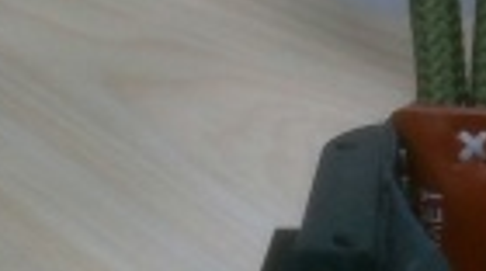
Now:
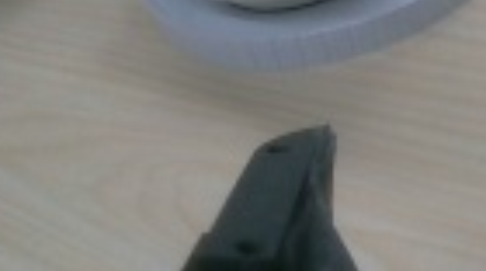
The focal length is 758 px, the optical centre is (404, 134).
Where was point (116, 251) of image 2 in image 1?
[246, 219]
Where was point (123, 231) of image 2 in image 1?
[252, 194]
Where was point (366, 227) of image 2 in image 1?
out of view
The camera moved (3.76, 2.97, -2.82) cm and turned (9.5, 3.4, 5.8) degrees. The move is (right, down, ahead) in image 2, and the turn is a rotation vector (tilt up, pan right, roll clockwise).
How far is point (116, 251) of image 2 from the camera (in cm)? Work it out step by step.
Match in image 1: (246, 219)
Lens distortion: small
Corrected for the turn = (246, 219) rotated by (-9.5, -3.4, -5.8) degrees = (208, 371)
Parallax in y = 371 − 251 = 120 px
Pixels from centre = 371 − 134 = 237 px
Depth = (focal length × move down − pixels from centre × move ahead) ÷ parallax = (758 × 2.97 − 237 × (-2.82)) ÷ 120 = (2251.26 − (-668.34)) ÷ 120 = 2919.6 ÷ 120 = 24.3 cm
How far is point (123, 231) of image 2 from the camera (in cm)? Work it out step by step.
Match in image 1: (252, 194)
Lens distortion: small
Corrected for the turn = (252, 194) rotated by (-9.5, -3.4, -5.8) degrees = (213, 343)
Parallax in y = 343 − 231 = 112 px
Pixels from centre = 343 − 134 = 209 px
Depth = (focal length × move down − pixels from centre × move ahead) ÷ parallax = (758 × 2.97 − 209 × (-2.82)) ÷ 112 = (2251.26 − (-589.38)) ÷ 112 = 2840.64 ÷ 112 = 25.4 cm
